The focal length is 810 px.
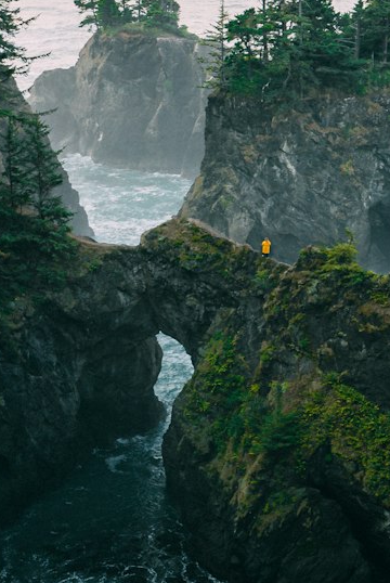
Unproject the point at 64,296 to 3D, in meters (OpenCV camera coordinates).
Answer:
(-5.96, 0.31, 38.40)

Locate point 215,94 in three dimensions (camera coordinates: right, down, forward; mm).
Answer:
(1649, -14760, 63986)

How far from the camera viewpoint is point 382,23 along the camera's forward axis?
64471mm

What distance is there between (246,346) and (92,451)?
36.4 feet

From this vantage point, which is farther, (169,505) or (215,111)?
(215,111)

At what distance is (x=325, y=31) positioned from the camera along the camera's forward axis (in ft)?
201

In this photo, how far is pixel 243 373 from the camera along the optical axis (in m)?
35.7

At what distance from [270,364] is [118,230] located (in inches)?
1913

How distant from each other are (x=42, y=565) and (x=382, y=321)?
1718 cm

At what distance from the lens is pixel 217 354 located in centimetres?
3664

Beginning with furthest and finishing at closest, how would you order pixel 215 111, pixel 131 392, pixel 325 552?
pixel 215 111
pixel 131 392
pixel 325 552

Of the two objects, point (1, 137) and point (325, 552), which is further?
point (1, 137)

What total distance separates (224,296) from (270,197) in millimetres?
29018

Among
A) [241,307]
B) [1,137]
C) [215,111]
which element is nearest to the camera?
[241,307]

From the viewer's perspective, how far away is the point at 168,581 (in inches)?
1262

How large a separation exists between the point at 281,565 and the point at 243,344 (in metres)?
10.0

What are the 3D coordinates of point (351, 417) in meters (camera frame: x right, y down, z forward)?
(6.16, 4.97, 31.36)

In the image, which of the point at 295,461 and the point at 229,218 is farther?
the point at 229,218

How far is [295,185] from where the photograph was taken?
64.5m

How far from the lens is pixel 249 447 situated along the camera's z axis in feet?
110

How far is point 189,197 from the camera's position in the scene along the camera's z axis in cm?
6944

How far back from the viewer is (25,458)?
37.5 meters

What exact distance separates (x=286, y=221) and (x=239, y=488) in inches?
1422
